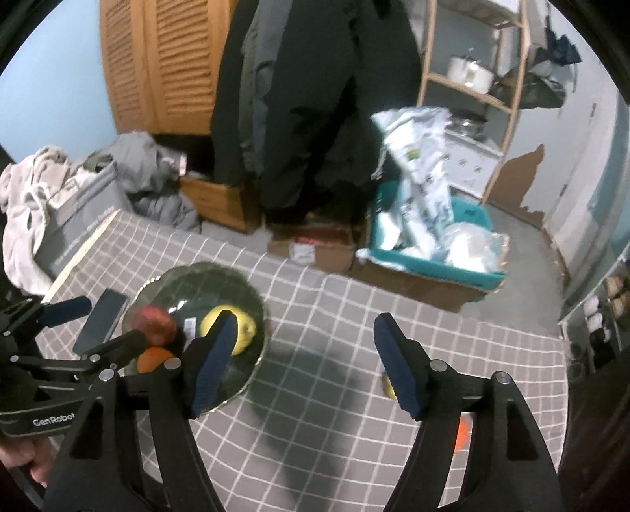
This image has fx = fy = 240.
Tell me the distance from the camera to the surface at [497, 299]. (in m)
Around 0.804 m.
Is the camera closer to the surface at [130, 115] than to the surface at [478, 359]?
No.
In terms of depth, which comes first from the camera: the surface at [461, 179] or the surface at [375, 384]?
The surface at [375, 384].
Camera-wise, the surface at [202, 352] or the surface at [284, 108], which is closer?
The surface at [202, 352].
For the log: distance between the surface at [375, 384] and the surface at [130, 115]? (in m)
Around 1.222 m.
